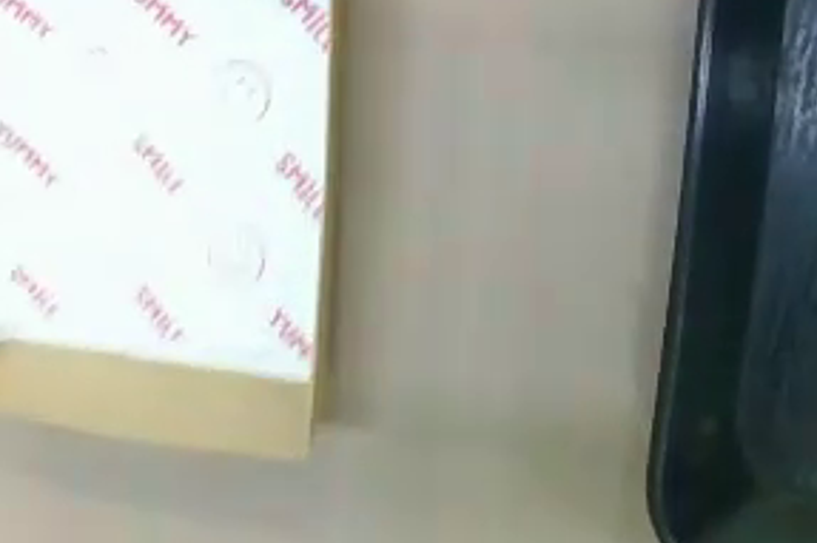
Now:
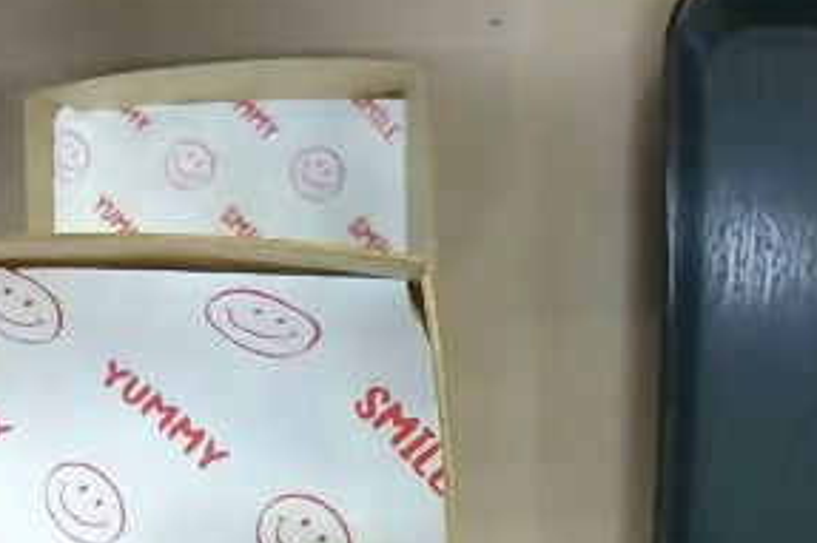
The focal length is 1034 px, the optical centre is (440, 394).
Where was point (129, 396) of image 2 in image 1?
moved
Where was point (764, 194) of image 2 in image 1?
out of view
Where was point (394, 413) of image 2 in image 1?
moved
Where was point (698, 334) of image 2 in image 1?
out of view
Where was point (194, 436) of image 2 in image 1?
moved
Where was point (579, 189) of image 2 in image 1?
out of view
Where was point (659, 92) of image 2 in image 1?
out of view
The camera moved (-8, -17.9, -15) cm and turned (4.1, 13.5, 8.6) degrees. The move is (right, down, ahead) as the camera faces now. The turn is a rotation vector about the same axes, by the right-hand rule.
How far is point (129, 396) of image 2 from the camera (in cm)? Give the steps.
Same point in image 1: it moved, so can't triangulate
Estimated depth ≈ 15.5 cm
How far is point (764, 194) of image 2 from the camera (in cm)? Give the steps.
Same point in image 1: out of view, so can't triangulate
Estimated depth ≈ 34.3 cm
